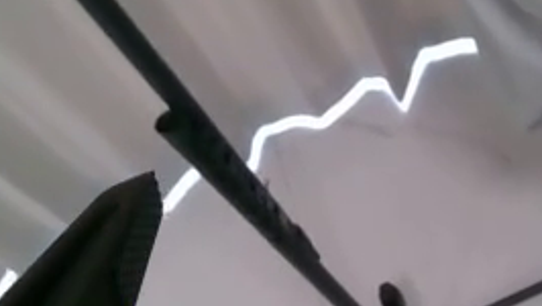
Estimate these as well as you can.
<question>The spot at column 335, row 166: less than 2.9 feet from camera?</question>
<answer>no</answer>
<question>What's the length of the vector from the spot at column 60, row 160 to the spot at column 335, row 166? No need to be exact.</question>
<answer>Best guess: 2 feet.</answer>
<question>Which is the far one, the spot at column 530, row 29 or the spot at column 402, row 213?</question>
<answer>It would be the spot at column 402, row 213.</answer>
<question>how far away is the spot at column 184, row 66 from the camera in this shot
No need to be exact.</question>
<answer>Approximately 5 feet.</answer>
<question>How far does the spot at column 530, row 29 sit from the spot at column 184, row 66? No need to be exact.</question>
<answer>~3 feet</answer>
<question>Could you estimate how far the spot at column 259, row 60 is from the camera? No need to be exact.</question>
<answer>5 feet or so.</answer>
